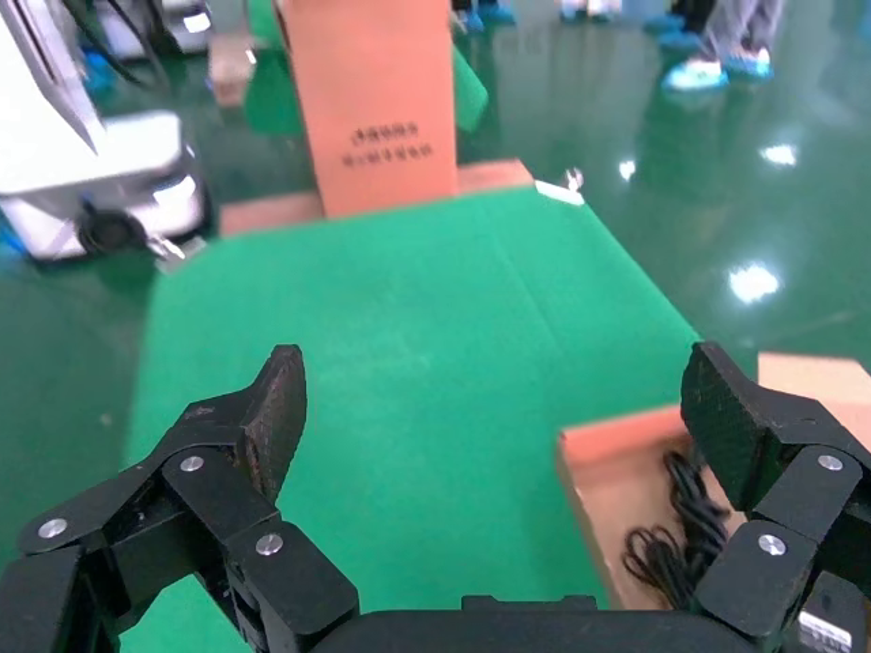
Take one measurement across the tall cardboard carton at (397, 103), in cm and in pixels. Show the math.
True span ≈ 41.3 cm
Edge pixels: (301, 109), (453, 100)
Apparent span = √((453 − 301)² + (109 − 100)²) = 152 px
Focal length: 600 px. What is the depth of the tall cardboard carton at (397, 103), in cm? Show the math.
Distance from the camera = focal length × true span / apparent span = 600 × 41.3 / 152 = 163.0 cm
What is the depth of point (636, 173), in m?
2.347
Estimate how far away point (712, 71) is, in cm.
307.6
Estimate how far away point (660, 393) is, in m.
0.592
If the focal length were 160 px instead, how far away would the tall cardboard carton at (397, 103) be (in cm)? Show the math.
Distance from the camera = focal length × true span / apparent span = 160 × 41.3 / 152 = 43.5 cm
